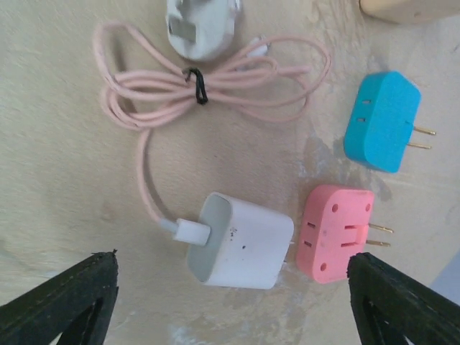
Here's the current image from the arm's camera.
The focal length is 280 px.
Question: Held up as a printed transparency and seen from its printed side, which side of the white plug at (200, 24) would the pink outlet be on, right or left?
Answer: right

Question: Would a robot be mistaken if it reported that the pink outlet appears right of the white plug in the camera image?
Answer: no

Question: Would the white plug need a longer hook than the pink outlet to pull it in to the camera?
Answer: no

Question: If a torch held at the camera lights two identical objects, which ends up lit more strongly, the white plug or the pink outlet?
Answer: the white plug

